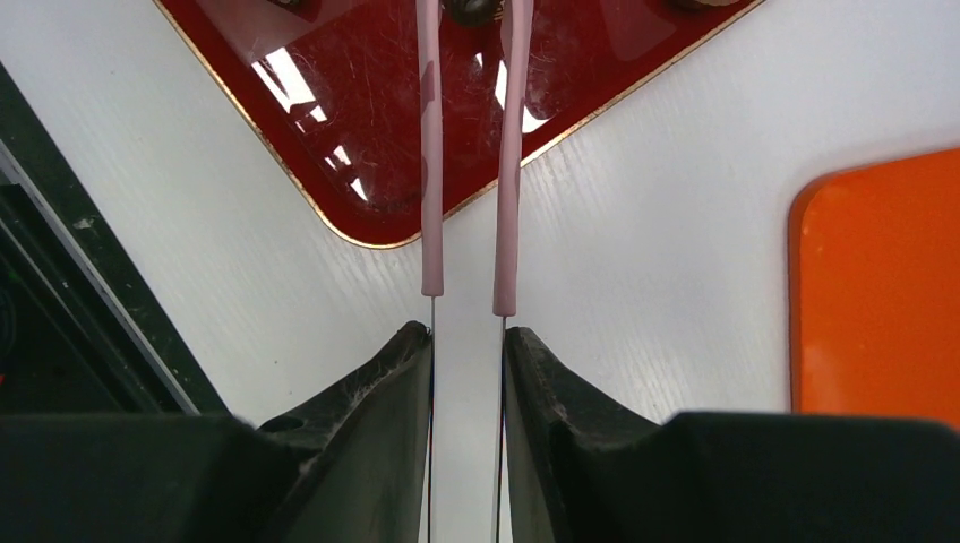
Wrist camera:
Would you say the flat orange square lid located at (879, 293) is less than 0.5 m from the gripper's fingertips?
A: Yes
B: No
A: Yes
